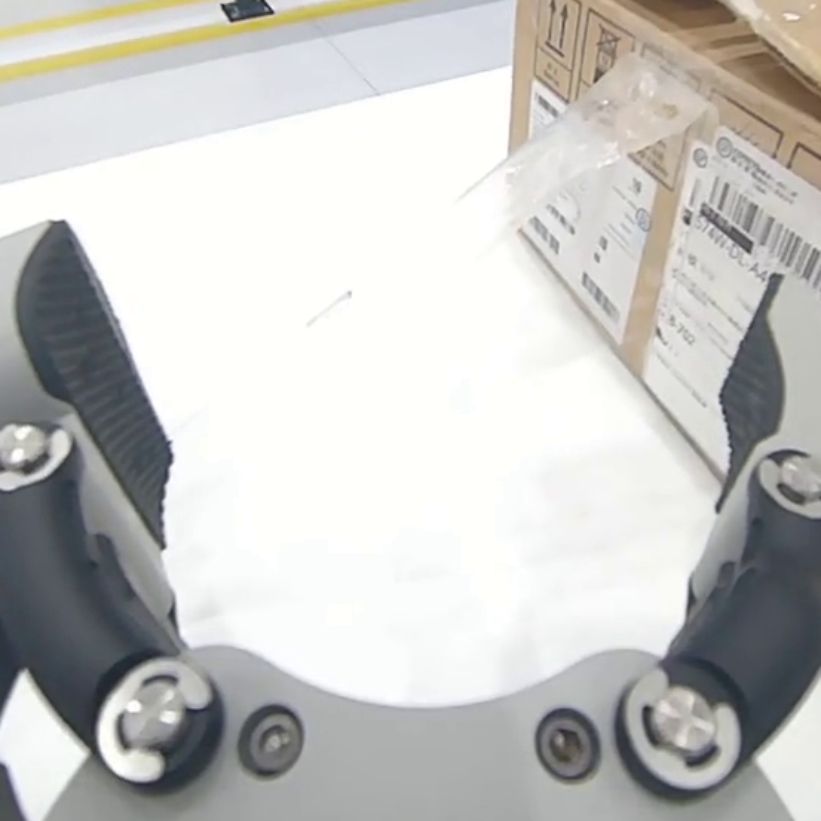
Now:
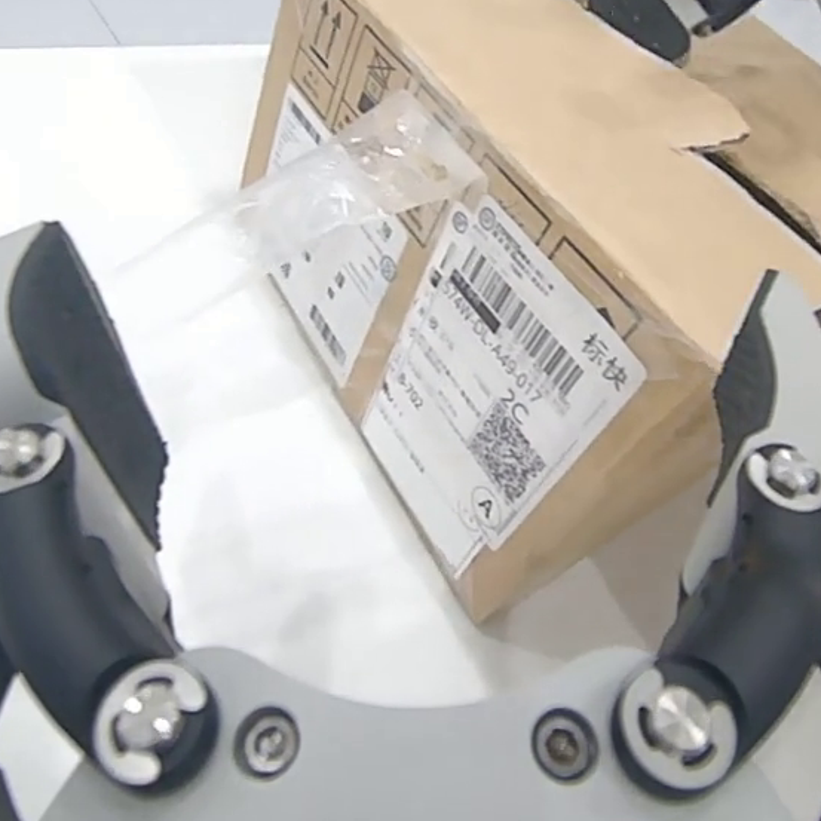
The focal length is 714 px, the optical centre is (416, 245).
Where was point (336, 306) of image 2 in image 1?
[603, 268]
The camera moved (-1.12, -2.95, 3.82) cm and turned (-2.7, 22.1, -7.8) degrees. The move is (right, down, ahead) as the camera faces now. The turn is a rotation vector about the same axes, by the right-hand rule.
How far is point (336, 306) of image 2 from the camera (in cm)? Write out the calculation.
In image 1: (603, 268)
Lens distortion: small
Without the rotation = (603, 268) rotated by (2.7, -22.1, 7.8) degrees = (321, 240)
Disparity in y = 240 - 306 = -66 px
Pixels from centre = 240 - 245 = -5 px
Depth = (focal length * move down - pixels from centre * move ahead) / disparity = (714 * (-2.95) - (-5) * 3.82) / (-66) = (-2106.3 - (-19.1)) / (-66) = -2087.2 / (-66) = 31.6 cm
